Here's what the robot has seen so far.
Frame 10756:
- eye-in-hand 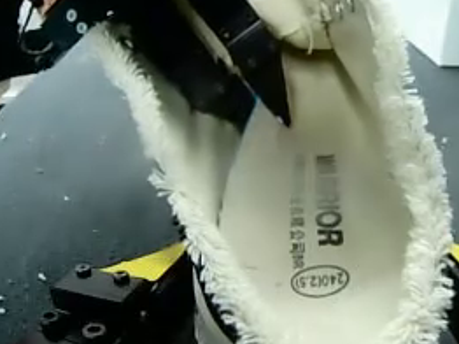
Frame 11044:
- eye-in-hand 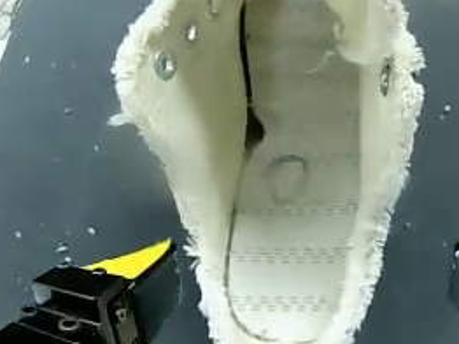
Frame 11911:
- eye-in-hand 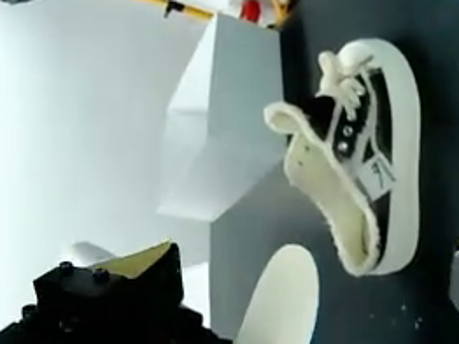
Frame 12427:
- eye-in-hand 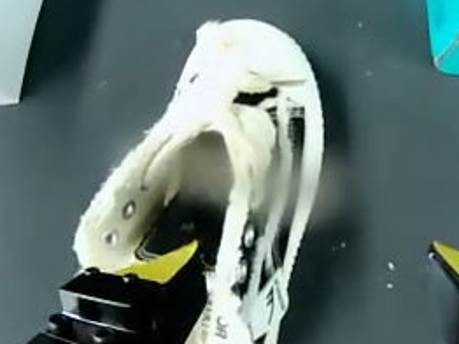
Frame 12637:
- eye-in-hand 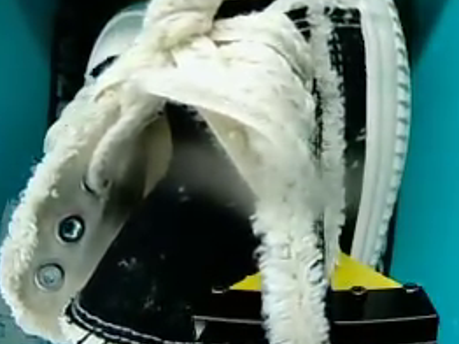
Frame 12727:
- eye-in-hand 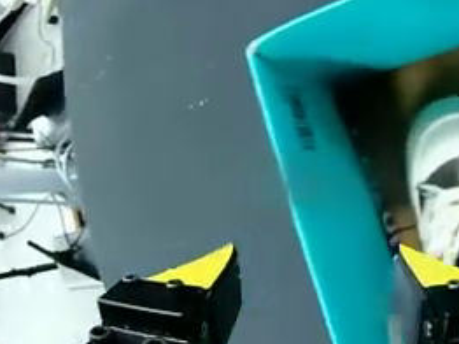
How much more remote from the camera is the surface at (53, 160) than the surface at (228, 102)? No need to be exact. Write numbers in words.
Ninety-six centimetres

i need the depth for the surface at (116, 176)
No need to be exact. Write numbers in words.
Forty-nine centimetres

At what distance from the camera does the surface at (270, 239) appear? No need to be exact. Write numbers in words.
Thirty-seven centimetres

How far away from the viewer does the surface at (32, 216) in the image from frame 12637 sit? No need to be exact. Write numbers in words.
Nine centimetres

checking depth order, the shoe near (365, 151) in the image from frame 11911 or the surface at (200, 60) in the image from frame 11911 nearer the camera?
The shoe near (365, 151) in the image from frame 11911

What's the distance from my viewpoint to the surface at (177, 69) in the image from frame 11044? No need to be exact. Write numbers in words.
Thirteen centimetres

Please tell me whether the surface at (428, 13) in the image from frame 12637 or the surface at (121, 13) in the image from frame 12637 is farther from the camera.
The surface at (121, 13) in the image from frame 12637

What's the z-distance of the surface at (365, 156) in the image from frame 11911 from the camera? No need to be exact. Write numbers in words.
Thirty-two centimetres

